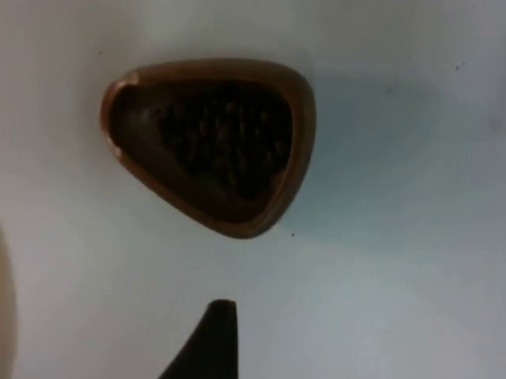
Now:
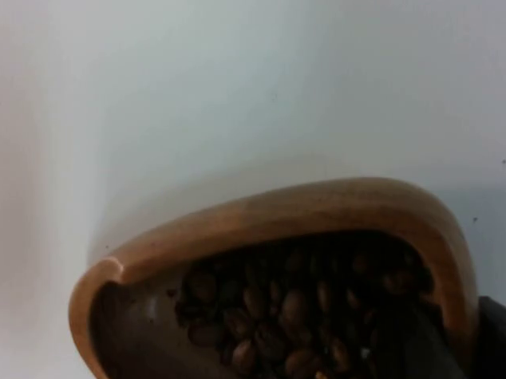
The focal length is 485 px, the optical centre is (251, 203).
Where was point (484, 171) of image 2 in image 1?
[396, 60]
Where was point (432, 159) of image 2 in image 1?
[368, 52]
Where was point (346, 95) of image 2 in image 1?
[323, 13]
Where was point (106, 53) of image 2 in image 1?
out of view
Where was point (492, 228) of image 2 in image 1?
[398, 94]
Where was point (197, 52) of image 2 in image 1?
out of view
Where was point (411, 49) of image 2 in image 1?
out of view
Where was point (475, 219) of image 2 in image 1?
[390, 88]
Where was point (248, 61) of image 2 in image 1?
out of view
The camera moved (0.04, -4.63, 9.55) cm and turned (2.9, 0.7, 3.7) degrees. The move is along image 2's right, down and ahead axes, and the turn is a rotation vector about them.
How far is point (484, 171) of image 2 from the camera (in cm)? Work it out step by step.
In image 1: (396, 60)
Lens distortion: small
With the camera's turn undone = (396, 60) rotated by (-2.9, -0.7, -3.7) degrees = (379, 78)
Shift in x = 379 − 484 = -105 px
Pixels from centre = 379 − 251 = 128 px
Depth = (focal length × move right − pixels from centre × move ahead) ÷ shift = (485 × 0.04 − 128 × 9.55) ÷ (-105) = (19.4 − 1222.4) ÷ (-105) = -1203 ÷ (-105) = 11.5 cm
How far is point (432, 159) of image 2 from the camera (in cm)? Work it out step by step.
In image 1: (368, 52)
Lens distortion: small
With the camera's turn undone = (368, 52) rotated by (-2.9, -0.7, -3.7) degrees = (351, 72)
Shift in y = 72 − 159 = -87 px
Pixels from centre = 72 − 203 = -131 px
Depth = (focal length × move down − pixels from centre × move ahead) ÷ shift = (485 × (-4.63) − (-131) × 9.55) ÷ (-87) = (-2245.55 − (-1251.05)) ÷ (-87) = -994.5 ÷ (-87) = 11.4 cm
